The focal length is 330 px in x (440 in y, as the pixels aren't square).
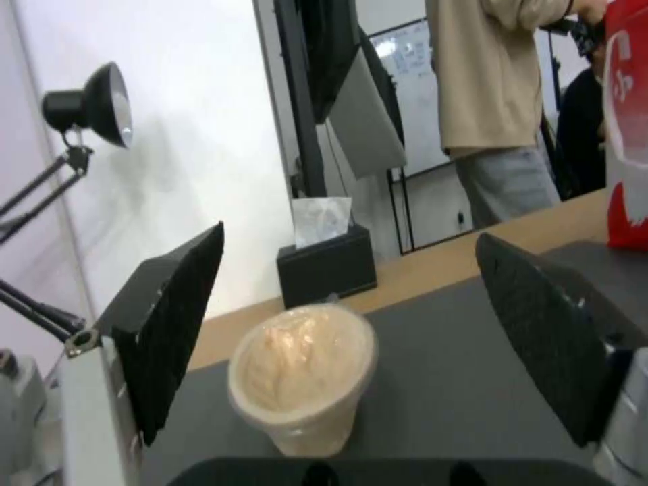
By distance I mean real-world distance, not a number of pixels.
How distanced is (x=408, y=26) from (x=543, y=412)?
110.97 inches

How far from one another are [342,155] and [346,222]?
2230 millimetres

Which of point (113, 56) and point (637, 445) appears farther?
point (113, 56)

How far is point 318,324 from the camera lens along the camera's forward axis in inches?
16.74

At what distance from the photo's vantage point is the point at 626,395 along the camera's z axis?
0.232 feet

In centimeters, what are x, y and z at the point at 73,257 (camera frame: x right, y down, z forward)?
(-61.9, 2.8, 79.6)

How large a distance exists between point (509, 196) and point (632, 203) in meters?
0.774

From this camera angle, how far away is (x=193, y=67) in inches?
31.24

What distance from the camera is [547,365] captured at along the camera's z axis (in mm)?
91

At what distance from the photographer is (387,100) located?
6.362 feet

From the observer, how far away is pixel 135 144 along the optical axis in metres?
0.800

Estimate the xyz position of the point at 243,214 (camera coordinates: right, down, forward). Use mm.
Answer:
(-205, -53, 829)

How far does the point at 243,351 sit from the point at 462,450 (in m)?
0.232

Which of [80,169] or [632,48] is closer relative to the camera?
[632,48]

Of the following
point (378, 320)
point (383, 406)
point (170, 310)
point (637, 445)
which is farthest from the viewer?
point (378, 320)

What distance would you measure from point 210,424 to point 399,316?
1.000ft

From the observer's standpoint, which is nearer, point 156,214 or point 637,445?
point 637,445

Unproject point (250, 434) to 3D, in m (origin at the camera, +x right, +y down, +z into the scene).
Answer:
(-0.085, 0.167, 0.377)

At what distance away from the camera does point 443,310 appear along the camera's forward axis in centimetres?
51.1

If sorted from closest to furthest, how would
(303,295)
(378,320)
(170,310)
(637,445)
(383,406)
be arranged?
(637,445) → (170,310) → (383,406) → (378,320) → (303,295)

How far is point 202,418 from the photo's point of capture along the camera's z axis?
17.05 inches

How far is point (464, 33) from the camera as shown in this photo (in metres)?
1.157

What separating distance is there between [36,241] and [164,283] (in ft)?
3.073
